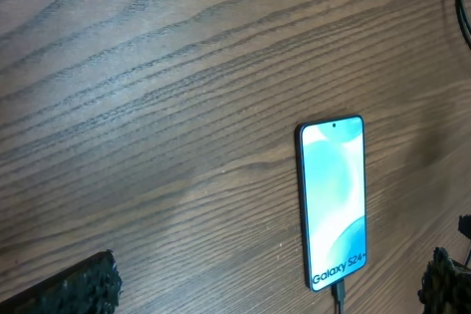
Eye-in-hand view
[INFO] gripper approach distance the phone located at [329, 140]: 18.9 cm
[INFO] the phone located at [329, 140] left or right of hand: right
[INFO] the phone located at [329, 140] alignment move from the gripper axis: 4.5 cm right; 3.9 cm down
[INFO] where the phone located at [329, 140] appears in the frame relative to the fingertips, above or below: above
